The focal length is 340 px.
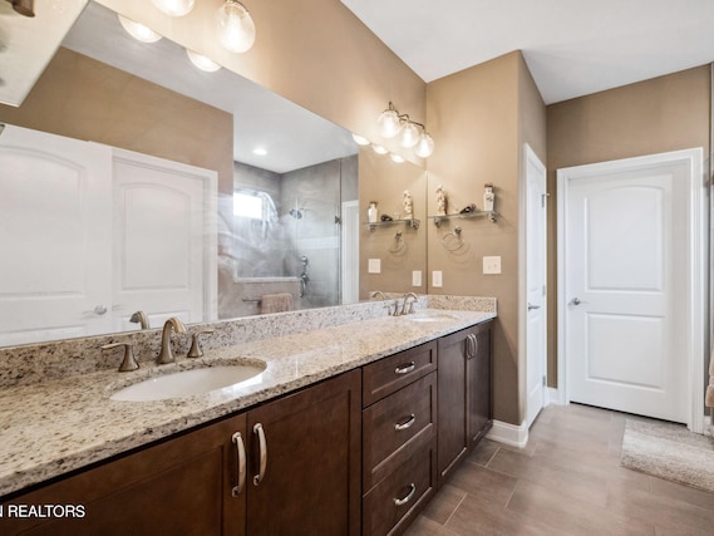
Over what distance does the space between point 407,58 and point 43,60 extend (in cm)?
215

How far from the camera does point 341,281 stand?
2.01 m

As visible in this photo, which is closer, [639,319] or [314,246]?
[314,246]

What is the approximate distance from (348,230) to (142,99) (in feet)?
3.80

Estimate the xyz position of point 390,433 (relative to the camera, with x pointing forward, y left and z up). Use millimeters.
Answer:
(1369, -140, -663)

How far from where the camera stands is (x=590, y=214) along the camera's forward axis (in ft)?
9.31

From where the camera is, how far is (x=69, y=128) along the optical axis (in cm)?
105

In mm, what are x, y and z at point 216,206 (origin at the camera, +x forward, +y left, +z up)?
(1405, 558, 247)

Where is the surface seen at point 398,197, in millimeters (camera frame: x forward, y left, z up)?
(2534, -315, 522)

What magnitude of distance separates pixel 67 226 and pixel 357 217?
1415 millimetres

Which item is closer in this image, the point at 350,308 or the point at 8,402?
the point at 8,402

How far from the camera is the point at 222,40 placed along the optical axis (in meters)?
1.36

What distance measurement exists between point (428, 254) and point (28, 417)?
236 centimetres

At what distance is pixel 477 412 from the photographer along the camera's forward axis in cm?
213

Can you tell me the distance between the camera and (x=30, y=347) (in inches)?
38.0

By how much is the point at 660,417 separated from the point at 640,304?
88cm

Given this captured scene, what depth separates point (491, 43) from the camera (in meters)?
2.23

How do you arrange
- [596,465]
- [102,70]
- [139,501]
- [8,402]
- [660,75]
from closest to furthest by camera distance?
1. [139,501]
2. [8,402]
3. [102,70]
4. [596,465]
5. [660,75]

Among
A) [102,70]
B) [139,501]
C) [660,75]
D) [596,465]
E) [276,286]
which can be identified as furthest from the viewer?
[660,75]

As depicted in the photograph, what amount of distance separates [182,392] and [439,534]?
128 cm

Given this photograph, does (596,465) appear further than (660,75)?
No

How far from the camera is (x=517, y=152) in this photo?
7.39 ft

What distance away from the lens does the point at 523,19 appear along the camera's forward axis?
201 centimetres
